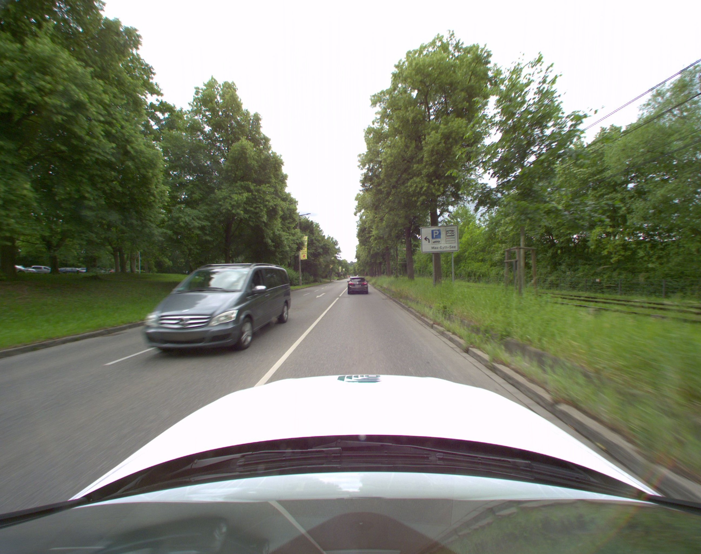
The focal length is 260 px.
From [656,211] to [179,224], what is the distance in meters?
28.7

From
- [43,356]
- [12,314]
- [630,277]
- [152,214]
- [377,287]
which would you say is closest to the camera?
[43,356]

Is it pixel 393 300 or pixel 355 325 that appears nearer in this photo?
pixel 355 325

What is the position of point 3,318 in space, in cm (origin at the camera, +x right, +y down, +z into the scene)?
(-1083, 132, 808)

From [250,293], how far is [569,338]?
20.3 feet

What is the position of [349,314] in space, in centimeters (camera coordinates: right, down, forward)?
(-25, 153, 1036)

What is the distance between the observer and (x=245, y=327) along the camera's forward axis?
6.00m

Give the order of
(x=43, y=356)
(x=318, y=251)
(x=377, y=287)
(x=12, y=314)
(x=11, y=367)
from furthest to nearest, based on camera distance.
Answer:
(x=318, y=251)
(x=377, y=287)
(x=12, y=314)
(x=43, y=356)
(x=11, y=367)

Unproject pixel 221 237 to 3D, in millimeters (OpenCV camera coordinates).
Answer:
(-9691, -2714, 18931)

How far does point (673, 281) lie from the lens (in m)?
15.4

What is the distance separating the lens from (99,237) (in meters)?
12.3

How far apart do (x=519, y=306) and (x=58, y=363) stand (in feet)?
31.8

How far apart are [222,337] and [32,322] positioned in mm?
7272

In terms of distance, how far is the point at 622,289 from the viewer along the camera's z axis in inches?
743

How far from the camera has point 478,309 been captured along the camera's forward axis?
5996 mm

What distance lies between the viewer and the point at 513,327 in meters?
4.71

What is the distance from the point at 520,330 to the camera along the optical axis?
455 centimetres

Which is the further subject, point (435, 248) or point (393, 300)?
point (393, 300)

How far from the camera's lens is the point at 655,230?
18.5m

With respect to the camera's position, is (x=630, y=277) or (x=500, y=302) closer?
(x=500, y=302)

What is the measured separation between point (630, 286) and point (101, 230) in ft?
103

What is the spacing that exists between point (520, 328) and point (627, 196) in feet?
76.3

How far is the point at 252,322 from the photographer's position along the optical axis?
6.09 metres
